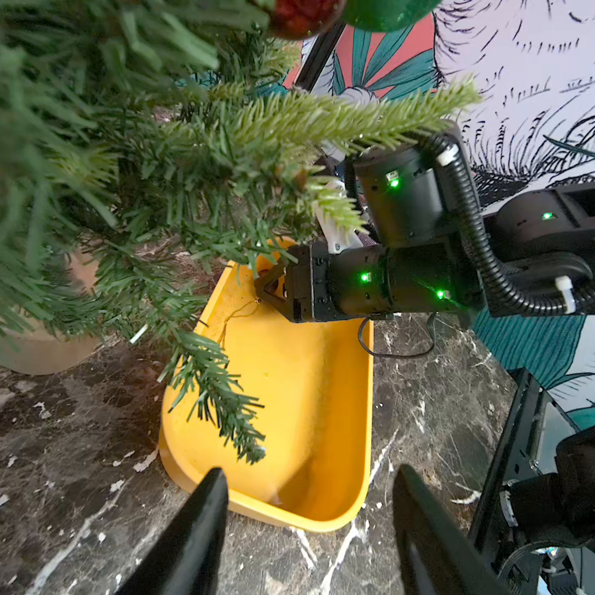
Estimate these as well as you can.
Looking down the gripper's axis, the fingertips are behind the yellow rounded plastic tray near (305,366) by 232 mm.
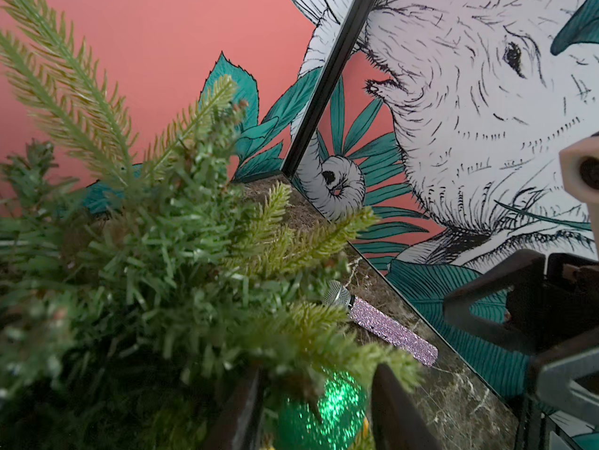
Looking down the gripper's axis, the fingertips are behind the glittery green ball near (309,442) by 20 mm.
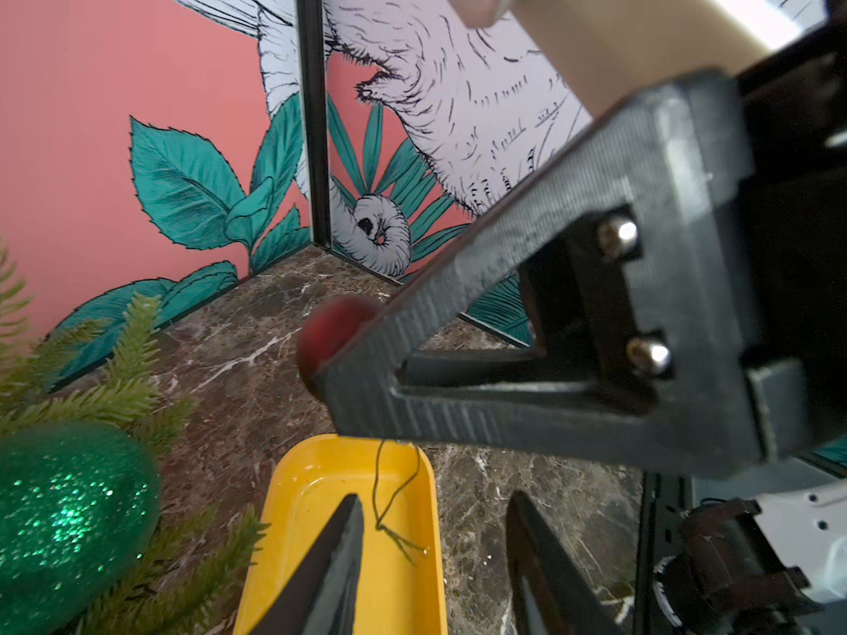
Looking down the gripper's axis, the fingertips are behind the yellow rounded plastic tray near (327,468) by 228 mm.
